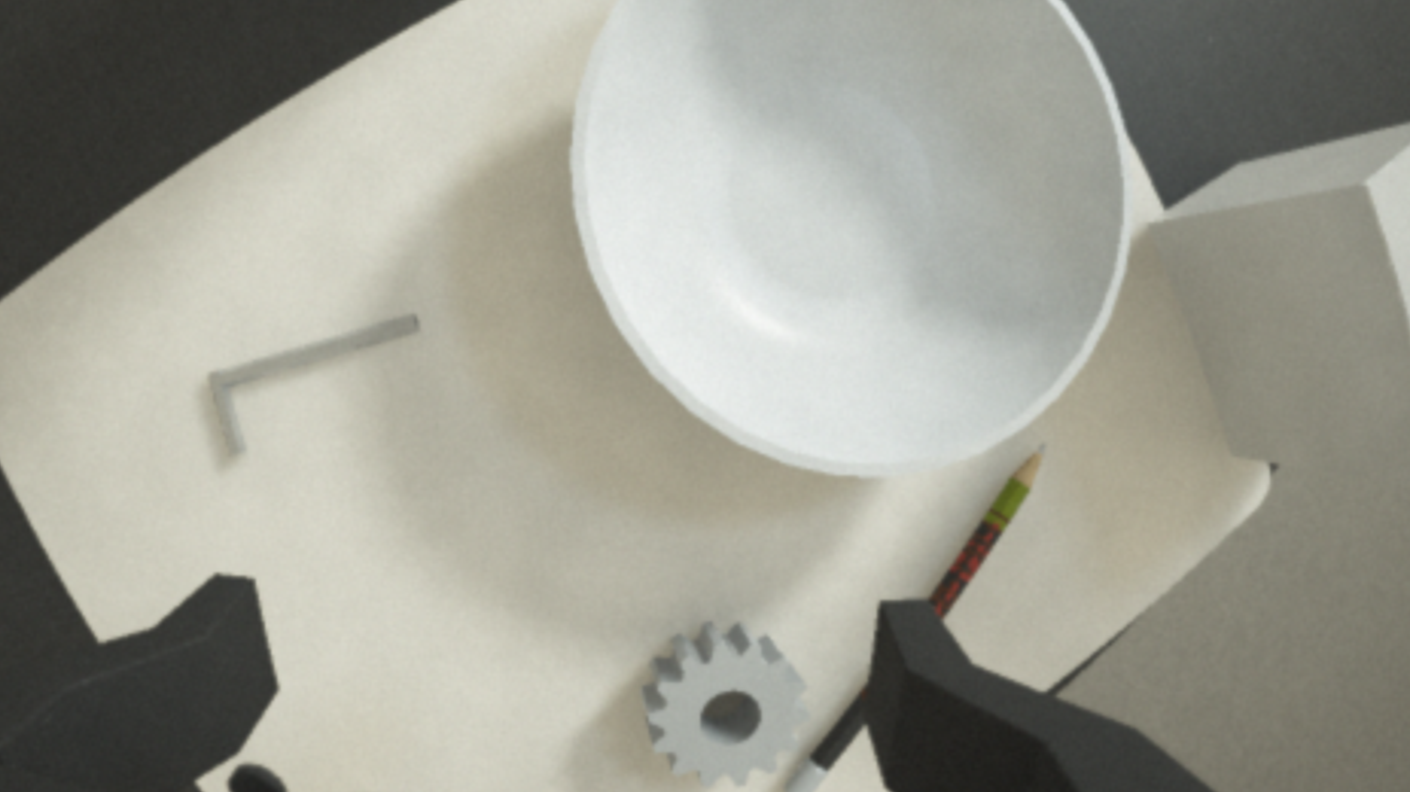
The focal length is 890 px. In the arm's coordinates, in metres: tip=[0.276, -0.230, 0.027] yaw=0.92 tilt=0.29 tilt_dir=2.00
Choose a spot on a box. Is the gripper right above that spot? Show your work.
Box: pixel (1347, 306)
Where the gripper would land: (553, 504)
Gap right in the picture ≈ 0.197 m
Gap up in the picture ≈ 0.052 m
Picture right, in the arm's axes = (cos(yaw), sin(yaw)) = (cos(0.92), sin(0.92)) = (0.606, 0.796)
Picture up, in the arm's axes = (-sin(yaw), cos(yaw)) = (-0.796, 0.606)
Move = gap right × picture right + gap up × picture up = 0.197 × (0.606, 0.796) + 0.052 × (-0.796, 0.606) = (0.078, 0.188) m
New position = tip + move = (0.276, -0.230) + (0.078, 0.188) = (0.354, -0.042) m
Length of the move = √(0.078² + 0.188²) = 0.204 m
Lined up (within 0.02 m)? 0.204 ≥ 0.02, so no
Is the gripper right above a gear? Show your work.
Gear: pixel (735, 729)
Where the gripper would land: (553, 504)
Gap right in the picture ≈ 0.047 m
Gap up in the picture ≈ -0.062 m
Picture right, in the arm's axes = (cos(yaw), sin(yaw)) = (cos(0.92), sin(0.92)) = (0.606, 0.796)
Picture up, in the arm's axes = (-sin(yaw), cos(yaw)) = (-0.796, 0.606)
Move = gap right × picture right + gap up × picture up = 0.047 × (0.606, 0.796) + (-0.062) × (-0.796, 0.606) = (0.078, 0.000) m
New position = tip + move = (0.276, -0.230) + (0.078, 0.000) = (0.354, -0.230) m
Length of the move = √(0.078² + 0.000²) = 0.078 m
Lined up (within 0.02 m)? 0.078 ≥ 0.02, so no
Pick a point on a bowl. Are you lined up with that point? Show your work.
Bowl: pixel (851, 181)
Where the gripper would land: (553, 504)
Gap right in the picture ≈ 0.079 m
Gap up in the picture ≈ 0.086 m
Picture right, in the arm's axes = (cos(yaw), sin(yaw)) = (cos(0.92), sin(0.92)) = (0.606, 0.796)
Picture up, in the arm's axes = (-sin(yaw), cos(yaw)) = (-0.796, 0.606)
Move = gap right × picture right + gap up × picture up = 0.079 × (0.606, 0.796) + 0.086 × (-0.796, 0.606) = (-0.021, 0.115) m
New position = tip + move = (0.276, -0.230) + (-0.021, 0.115) = (0.255, -0.115) m
Length of the move = √((-0.021)² + 0.115²) = 0.117 m
Lined up (within 0.02 m)? 0.117 ≥ 0.02, so no
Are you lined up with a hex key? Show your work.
Hex key: pixel (296, 360)
Where the gripper would land: (553, 504)
Gap right in the picture ≈ -0.067 m
Gap up in the picture ≈ 0.037 m
Picture right, in the arm's axes = (cos(yaw), sin(yaw)) = (cos(0.92), sin(0.92)) = (0.606, 0.796)
Picture up, in the arm's axes = (-sin(yaw), cos(yaw)) = (-0.796, 0.606)
Move = gap right × picture right + gap up × picture up = -0.067 × (0.606, 0.796) + 0.037 × (-0.796, 0.606) = (-0.070, -0.031) m
New position = tip + move = (0.276, -0.230) + (-0.070, -0.031) = (0.206, -0.261) m
Length of the move = √((-0.070)² + (-0.031)²) = 0.077 m
Lined up (within 0.02 m)? 0.077 ≥ 0.02, so no
